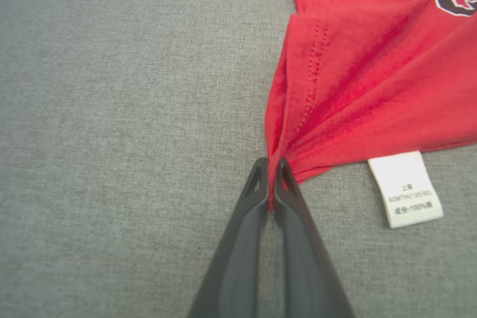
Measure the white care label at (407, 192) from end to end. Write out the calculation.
Physical size ≈ 3.2 cm
Opposite edges: (395, 155), (418, 223)
Size in the image = sqrt((418 - 395)^2 + (223 - 155)^2) = 72 px
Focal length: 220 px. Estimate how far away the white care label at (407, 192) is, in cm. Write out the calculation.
Distance from the camera = focal length * physical size / size in the image = 220 * 3.2 / 72 = 9.8 cm
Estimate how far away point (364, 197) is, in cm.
9.9
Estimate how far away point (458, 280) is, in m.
0.088
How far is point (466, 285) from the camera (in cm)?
8.8
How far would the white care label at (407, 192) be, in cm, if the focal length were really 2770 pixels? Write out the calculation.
Distance from the camera = focal length * physical size / size in the image = 2770 * 3.2 / 72 = 123.1 cm
